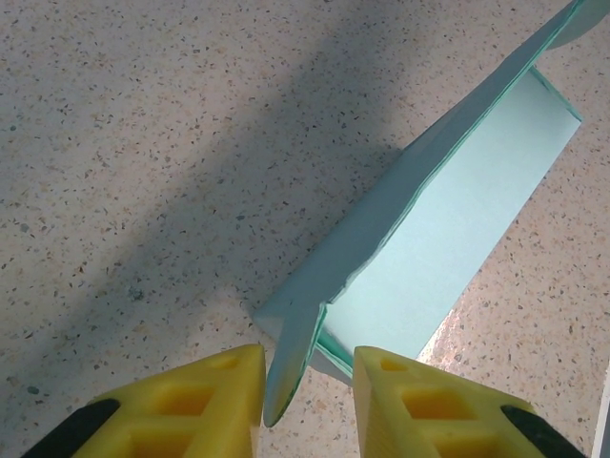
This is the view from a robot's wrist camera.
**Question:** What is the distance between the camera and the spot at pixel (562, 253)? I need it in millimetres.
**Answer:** 258 millimetres from the camera.

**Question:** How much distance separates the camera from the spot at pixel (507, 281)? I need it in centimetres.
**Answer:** I'd say 24.5 centimetres.

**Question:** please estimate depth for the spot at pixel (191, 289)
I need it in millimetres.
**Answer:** Roughly 209 millimetres from the viewpoint.

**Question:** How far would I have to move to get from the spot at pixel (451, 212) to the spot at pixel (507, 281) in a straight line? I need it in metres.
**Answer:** Close to 0.144 metres.

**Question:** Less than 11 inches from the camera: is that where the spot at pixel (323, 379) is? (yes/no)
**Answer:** yes

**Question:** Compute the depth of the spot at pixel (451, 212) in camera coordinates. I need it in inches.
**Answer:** The depth is 5.2 inches.

